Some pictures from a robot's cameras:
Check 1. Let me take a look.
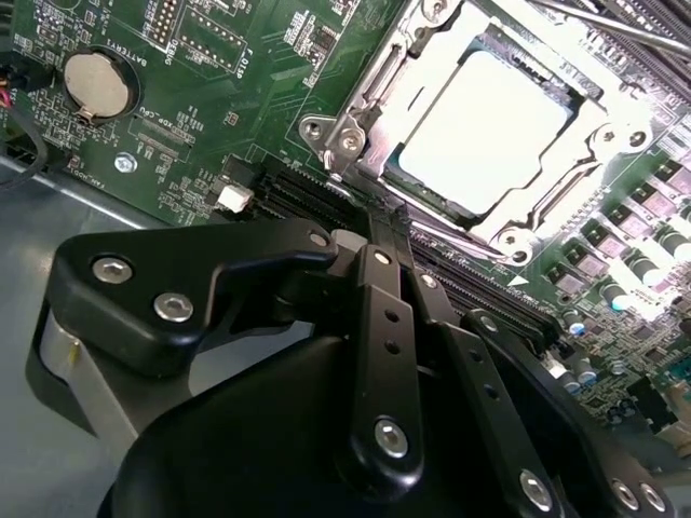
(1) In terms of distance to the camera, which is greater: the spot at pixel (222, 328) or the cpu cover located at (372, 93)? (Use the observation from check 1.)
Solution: cpu cover located at (372, 93)
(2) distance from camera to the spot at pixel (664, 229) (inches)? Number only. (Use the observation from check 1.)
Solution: 6.3
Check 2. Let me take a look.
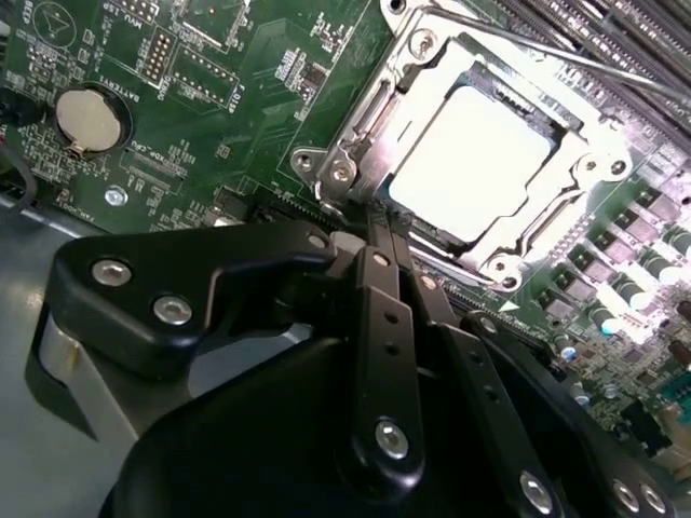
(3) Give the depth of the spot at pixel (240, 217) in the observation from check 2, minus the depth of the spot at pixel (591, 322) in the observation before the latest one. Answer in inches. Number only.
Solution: -1.8
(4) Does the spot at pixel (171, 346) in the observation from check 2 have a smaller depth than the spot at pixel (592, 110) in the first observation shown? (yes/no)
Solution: yes
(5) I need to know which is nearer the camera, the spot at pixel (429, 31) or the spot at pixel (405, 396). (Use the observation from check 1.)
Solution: spot at pixel (405, 396)
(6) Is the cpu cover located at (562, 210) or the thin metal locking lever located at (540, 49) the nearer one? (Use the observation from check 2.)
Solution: thin metal locking lever
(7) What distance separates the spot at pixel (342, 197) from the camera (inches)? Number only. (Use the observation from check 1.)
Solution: 6.2
